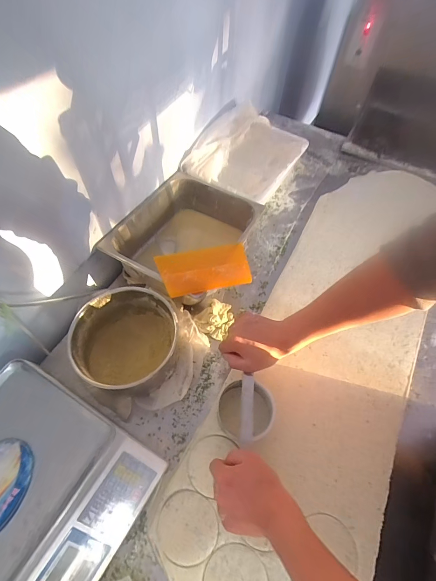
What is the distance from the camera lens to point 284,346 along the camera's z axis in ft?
1.738

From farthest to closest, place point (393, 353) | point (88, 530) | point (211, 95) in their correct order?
point (211, 95) → point (393, 353) → point (88, 530)

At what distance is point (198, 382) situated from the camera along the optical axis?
625mm

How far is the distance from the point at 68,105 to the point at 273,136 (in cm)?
66.8

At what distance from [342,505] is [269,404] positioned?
0.644ft

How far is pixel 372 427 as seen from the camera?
58.5 centimetres

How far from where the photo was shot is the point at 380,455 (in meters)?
0.559

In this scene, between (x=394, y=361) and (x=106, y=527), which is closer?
(x=106, y=527)

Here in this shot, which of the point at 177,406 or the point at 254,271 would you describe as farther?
the point at 254,271

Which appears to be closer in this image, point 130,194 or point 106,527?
point 106,527

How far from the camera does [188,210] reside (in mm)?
862

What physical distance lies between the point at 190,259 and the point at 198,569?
21.09 inches

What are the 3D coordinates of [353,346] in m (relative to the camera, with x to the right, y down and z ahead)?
(0.293, 0.123, 0.672)

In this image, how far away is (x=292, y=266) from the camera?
77.1cm

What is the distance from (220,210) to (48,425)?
2.142 ft

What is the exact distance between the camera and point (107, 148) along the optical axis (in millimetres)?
580

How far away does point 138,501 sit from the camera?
1.650 ft

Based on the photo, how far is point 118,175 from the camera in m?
0.635

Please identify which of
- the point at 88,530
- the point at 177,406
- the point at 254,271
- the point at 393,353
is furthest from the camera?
the point at 254,271

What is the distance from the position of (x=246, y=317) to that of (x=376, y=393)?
1.012ft

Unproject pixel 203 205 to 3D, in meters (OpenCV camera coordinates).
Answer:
(-0.040, -0.229, 0.837)

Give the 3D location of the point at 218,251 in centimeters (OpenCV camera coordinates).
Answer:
(0.2, -8.5, 67.2)

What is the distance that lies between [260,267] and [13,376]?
2.002 feet
